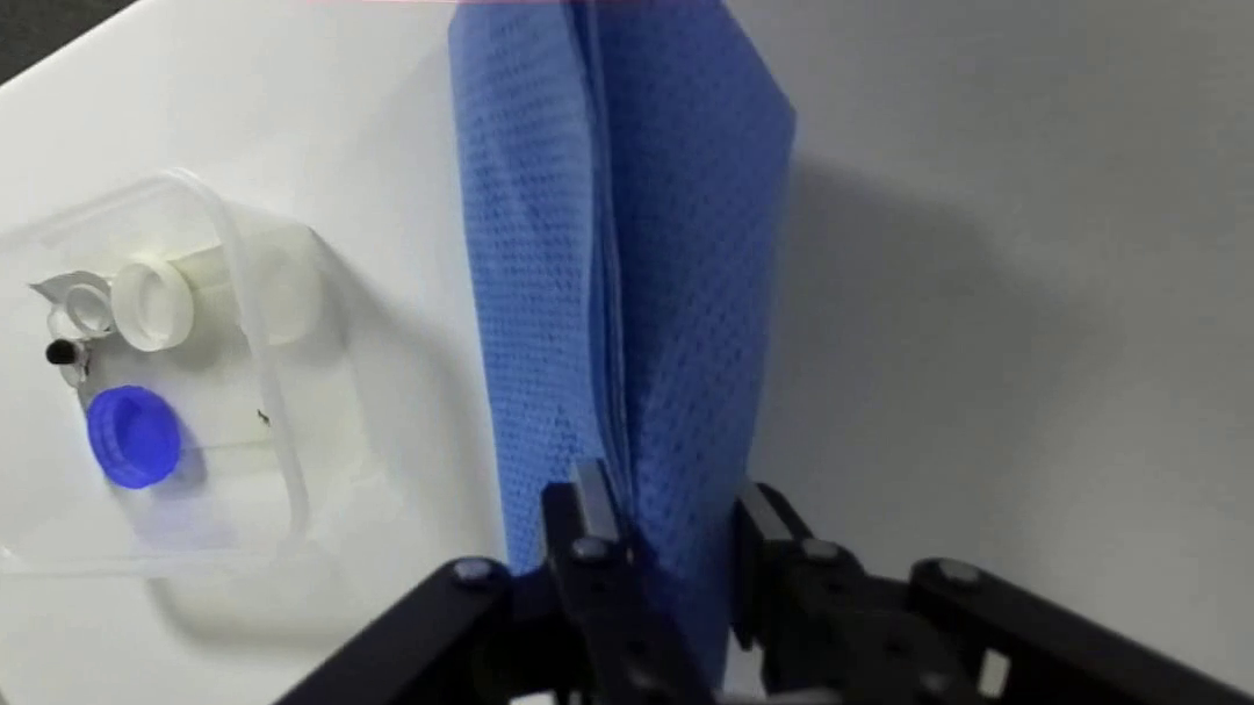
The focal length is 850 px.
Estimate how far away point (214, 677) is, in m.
0.351
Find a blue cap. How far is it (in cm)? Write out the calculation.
Position in the image: (136, 438)
Edge pixels: (111, 388), (161, 483)
Size in pixels = √((161 − 111)² + (483 − 388)²) = 107 px
Real size ≈ 3.8 cm
Distance from the camera = focal length × real size / size in pixels = 850 × 3.8 / 107 = 30.2 cm
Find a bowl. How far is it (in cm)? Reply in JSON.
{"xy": [12, 465], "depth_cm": 36.5}
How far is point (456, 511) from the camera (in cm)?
27.2
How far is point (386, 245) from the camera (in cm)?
25.7
